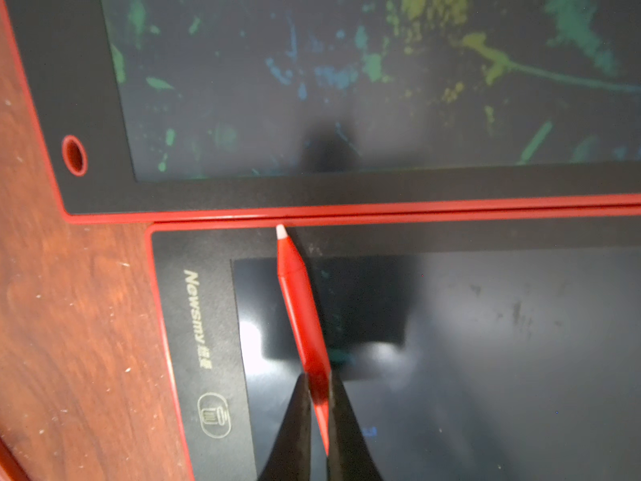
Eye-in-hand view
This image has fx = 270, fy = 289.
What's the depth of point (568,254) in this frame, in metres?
0.082 m
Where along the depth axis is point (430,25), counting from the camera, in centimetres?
6.8 cm
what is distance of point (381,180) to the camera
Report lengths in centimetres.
7.9 cm
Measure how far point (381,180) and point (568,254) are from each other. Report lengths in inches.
2.5 in
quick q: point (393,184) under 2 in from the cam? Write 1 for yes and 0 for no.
0
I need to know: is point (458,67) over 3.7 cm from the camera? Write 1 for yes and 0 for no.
1
